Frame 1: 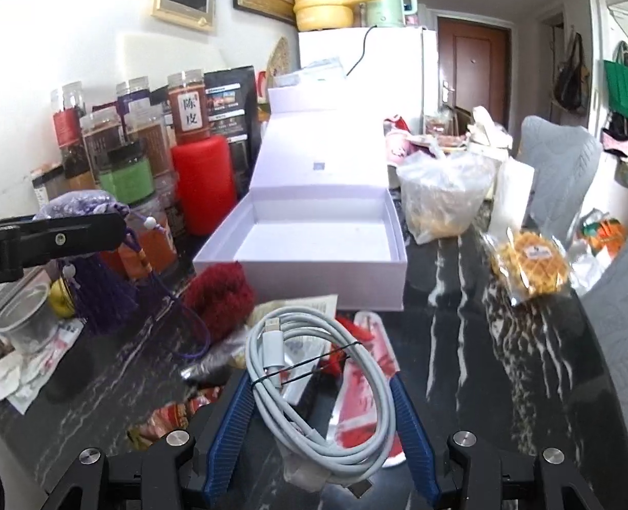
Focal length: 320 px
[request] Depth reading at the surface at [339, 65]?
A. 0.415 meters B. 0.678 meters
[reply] B. 0.678 meters
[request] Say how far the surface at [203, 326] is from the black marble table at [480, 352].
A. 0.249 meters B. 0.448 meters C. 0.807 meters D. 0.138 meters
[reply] A. 0.249 meters
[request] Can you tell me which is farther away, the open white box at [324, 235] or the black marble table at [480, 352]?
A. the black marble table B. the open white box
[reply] B. the open white box
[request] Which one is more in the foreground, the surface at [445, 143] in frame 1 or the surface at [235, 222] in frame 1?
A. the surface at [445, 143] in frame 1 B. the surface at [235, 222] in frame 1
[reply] B. the surface at [235, 222] in frame 1
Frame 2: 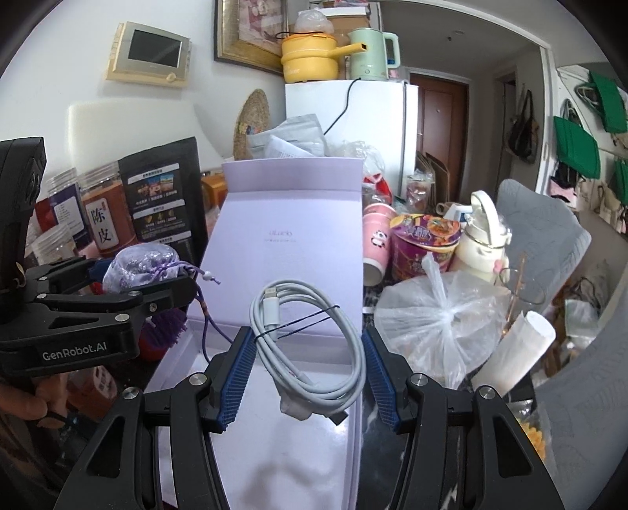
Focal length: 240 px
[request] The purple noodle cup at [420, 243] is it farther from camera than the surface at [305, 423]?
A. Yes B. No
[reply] A. Yes
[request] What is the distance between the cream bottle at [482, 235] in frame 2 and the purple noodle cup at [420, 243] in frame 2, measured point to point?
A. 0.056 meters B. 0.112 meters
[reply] B. 0.112 meters
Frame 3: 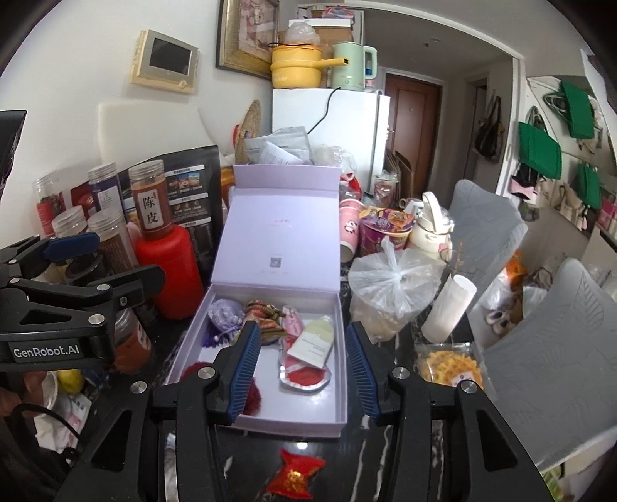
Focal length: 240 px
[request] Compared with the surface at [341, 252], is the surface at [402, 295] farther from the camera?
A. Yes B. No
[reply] B. No
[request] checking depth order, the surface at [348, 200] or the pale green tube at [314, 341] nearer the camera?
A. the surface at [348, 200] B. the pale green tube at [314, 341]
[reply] B. the pale green tube at [314, 341]
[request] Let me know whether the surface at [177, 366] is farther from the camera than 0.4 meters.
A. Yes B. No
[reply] B. No
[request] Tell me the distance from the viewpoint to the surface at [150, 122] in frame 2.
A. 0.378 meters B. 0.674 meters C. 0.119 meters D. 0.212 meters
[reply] A. 0.378 meters
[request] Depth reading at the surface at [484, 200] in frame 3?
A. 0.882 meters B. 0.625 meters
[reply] B. 0.625 meters
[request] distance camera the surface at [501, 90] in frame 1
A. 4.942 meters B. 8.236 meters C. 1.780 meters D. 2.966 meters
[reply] D. 2.966 meters
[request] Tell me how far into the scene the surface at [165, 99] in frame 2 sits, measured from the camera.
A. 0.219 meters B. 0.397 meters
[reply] B. 0.397 meters
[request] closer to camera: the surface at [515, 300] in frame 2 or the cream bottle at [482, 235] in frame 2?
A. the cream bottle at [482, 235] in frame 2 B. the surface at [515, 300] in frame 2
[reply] B. the surface at [515, 300] in frame 2
